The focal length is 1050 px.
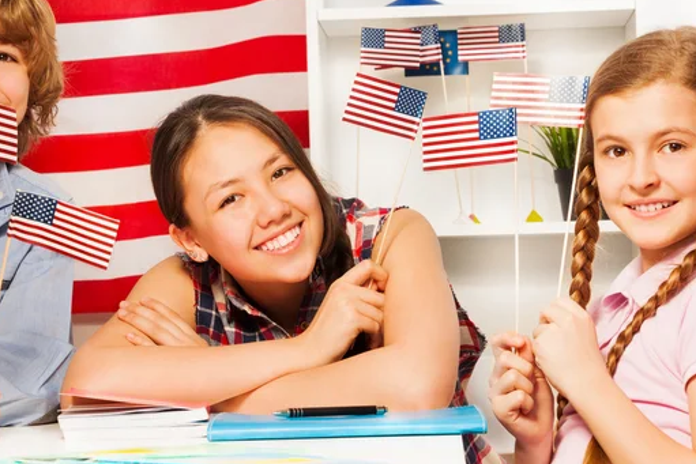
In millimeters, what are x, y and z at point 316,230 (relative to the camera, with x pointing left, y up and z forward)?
(60, 3, 2015)

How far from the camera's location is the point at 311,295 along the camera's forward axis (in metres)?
2.14

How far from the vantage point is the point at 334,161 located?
2850 mm

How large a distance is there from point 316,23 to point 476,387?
1018mm

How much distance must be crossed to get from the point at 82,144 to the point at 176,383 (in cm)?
158

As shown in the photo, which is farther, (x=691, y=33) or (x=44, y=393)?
(x=44, y=393)

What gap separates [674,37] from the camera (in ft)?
5.06

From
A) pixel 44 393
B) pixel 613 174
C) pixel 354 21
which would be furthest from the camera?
pixel 354 21

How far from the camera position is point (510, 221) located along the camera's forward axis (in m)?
2.80

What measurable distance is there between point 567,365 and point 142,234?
6.17 feet

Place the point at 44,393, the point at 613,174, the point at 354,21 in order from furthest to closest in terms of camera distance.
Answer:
1. the point at 354,21
2. the point at 44,393
3. the point at 613,174

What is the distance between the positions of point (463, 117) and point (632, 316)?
24.8 inches

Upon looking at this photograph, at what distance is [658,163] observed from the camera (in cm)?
146

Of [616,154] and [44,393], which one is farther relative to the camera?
[44,393]

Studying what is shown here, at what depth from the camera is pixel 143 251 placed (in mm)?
3012

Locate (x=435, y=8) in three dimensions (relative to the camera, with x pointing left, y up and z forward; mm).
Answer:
(-212, 543, 2572)

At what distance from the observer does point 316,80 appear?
8.45 feet

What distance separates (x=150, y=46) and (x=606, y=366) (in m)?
1.97

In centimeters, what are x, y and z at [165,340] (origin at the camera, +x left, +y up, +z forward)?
(32, -19, 185)

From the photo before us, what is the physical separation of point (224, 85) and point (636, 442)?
6.36ft

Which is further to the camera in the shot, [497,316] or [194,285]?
[497,316]

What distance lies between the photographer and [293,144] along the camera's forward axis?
203 centimetres

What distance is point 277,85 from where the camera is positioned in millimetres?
2902
